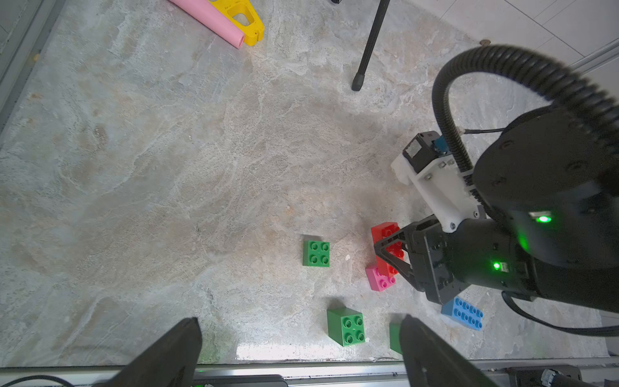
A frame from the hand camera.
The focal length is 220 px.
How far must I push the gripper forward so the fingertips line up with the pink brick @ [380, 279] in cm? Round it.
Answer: 17
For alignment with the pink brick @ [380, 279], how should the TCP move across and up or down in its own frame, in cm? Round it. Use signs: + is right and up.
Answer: (+12, -14)
